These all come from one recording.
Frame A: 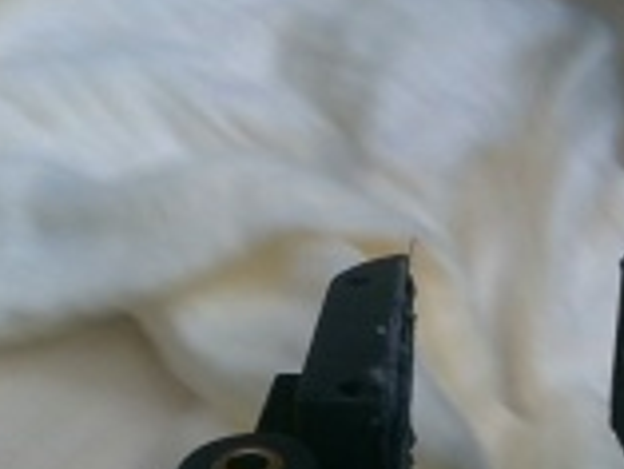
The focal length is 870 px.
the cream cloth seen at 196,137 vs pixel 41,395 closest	pixel 41,395
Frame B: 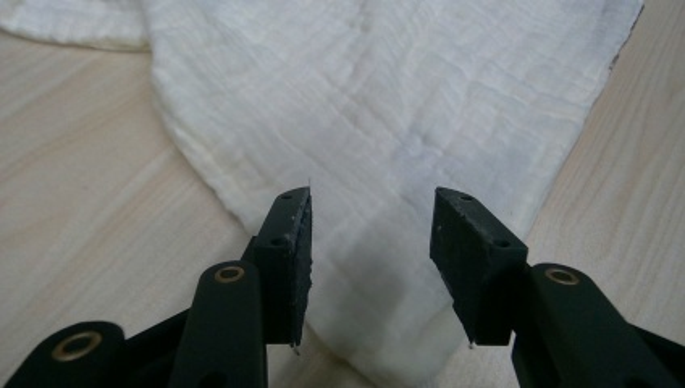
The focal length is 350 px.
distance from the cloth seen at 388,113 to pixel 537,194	2.8 inches
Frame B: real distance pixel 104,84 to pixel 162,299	4.0 inches
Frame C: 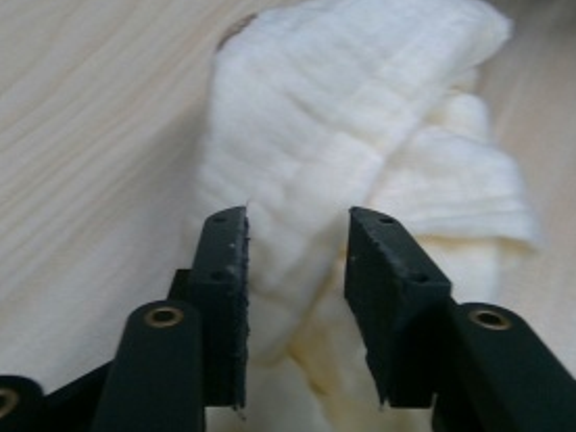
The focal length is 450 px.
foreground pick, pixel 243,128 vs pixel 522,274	pixel 243,128
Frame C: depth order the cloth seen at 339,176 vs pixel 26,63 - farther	pixel 26,63
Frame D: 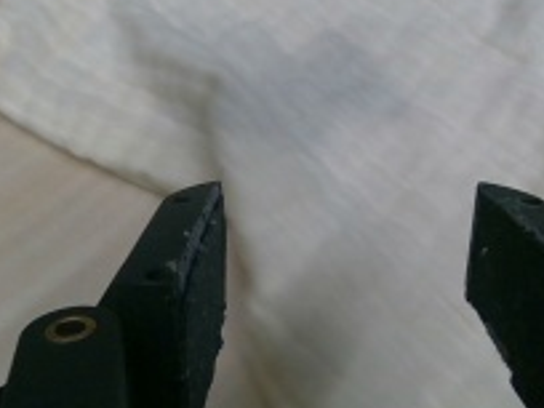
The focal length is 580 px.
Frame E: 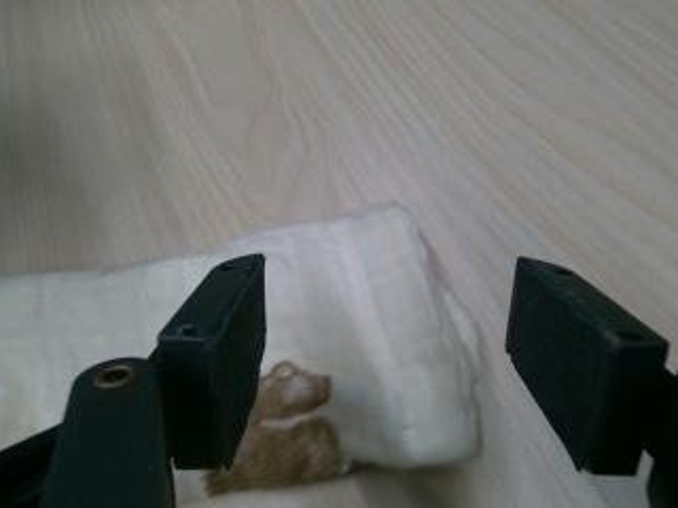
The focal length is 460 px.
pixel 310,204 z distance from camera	6.8 inches
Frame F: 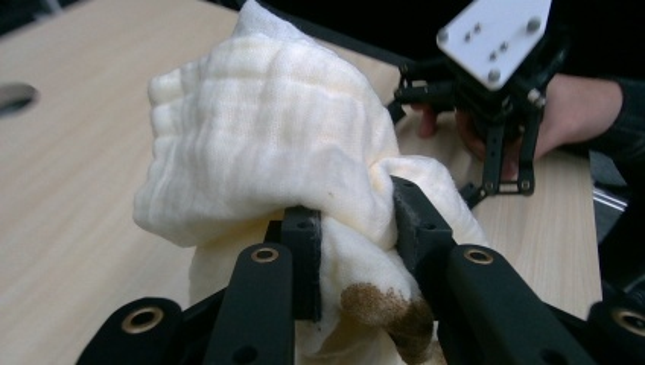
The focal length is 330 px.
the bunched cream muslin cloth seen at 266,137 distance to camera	3.7 inches
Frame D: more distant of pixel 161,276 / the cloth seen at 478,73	the cloth seen at 478,73
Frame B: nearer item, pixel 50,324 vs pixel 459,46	pixel 50,324
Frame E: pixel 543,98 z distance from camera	7.7 inches
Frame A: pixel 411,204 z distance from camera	7.6 inches
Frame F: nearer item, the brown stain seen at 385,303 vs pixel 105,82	the brown stain seen at 385,303
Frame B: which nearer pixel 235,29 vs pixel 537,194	pixel 537,194
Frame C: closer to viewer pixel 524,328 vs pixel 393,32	pixel 524,328
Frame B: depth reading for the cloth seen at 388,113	6.1 inches
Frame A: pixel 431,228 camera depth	7.3 inches
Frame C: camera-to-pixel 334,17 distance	4.3 inches
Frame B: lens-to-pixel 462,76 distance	6.6 inches
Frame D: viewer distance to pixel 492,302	3.5 inches
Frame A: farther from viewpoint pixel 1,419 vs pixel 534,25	pixel 534,25
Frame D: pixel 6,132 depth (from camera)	6.9 inches
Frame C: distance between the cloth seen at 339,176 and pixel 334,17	1.6 inches
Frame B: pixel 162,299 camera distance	4.7 inches
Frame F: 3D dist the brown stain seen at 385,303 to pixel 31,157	12.5 inches
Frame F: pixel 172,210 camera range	4.1 inches
